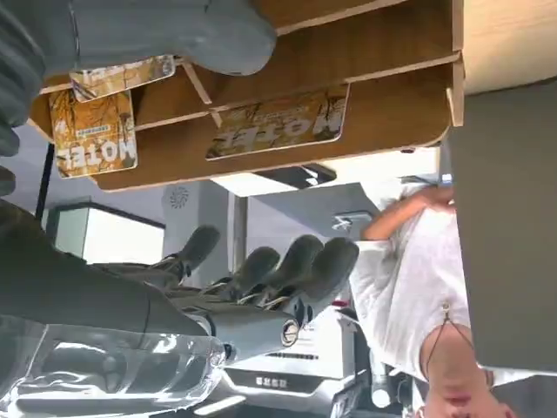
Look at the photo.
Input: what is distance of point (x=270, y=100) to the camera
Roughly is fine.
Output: 15 centimeters
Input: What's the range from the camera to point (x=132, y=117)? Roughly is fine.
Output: 17 centimeters
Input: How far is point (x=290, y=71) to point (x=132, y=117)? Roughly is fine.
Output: 8 centimeters
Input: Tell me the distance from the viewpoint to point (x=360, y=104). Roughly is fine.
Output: 17 centimeters
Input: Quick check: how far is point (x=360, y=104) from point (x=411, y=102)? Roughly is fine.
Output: 2 centimeters
